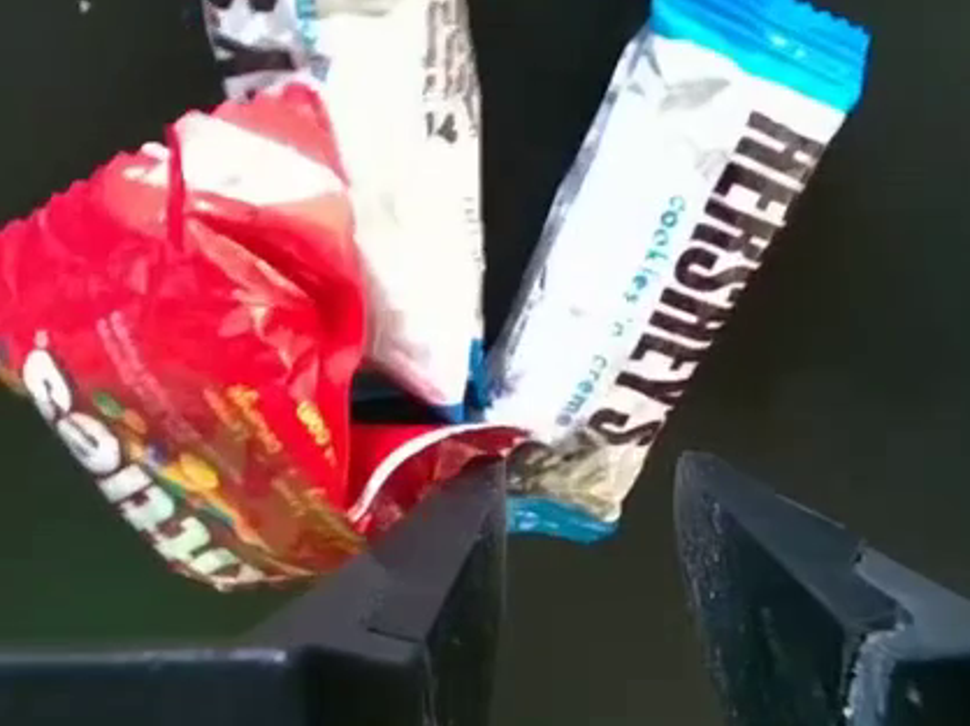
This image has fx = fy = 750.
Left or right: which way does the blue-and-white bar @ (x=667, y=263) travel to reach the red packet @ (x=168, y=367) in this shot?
left

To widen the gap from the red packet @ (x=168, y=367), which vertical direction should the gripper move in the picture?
down

